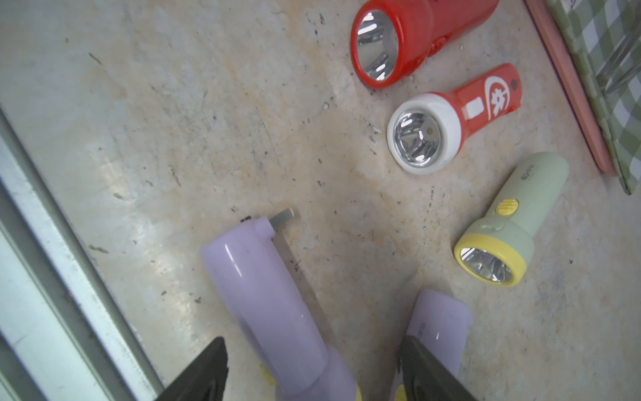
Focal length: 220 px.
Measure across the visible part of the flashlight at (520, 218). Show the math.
Actual size ≈ 11.9 cm
Edge pixels: (476, 277), (565, 159)
Size in the image = √((565 - 476)² + (277 - 159)²) = 148 px
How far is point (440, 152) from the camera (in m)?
0.141
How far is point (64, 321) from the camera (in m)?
0.113
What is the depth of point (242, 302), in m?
0.112
